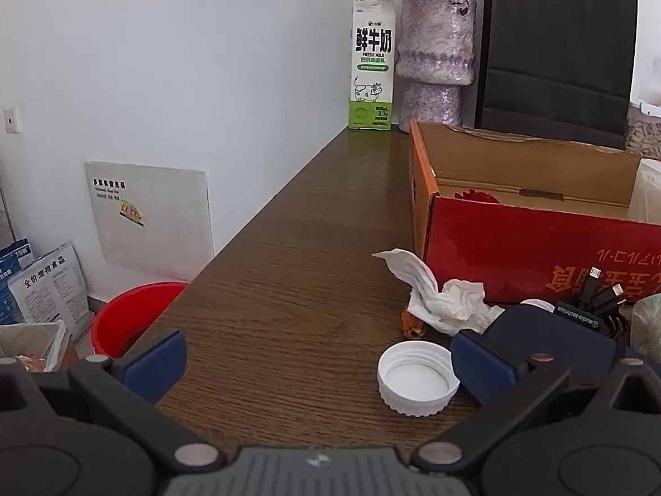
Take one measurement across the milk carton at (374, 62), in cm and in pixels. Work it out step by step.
Real span ≈ 6.9 cm
Edge pixels: (352, 62), (394, 63)
Span in pixels = √((394 - 352)² + (63 - 62)²) = 42 px
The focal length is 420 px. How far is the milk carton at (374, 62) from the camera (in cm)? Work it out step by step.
Depth = focal length × real span / span in pixels = 420 × 6.9 / 42 = 69.0 cm
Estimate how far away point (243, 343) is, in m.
0.229
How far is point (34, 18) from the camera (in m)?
0.910
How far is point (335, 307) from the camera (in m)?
0.260
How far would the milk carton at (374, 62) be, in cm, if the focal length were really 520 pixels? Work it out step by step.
Depth = focal length × real span / span in pixels = 520 × 6.9 / 42 = 85.4 cm
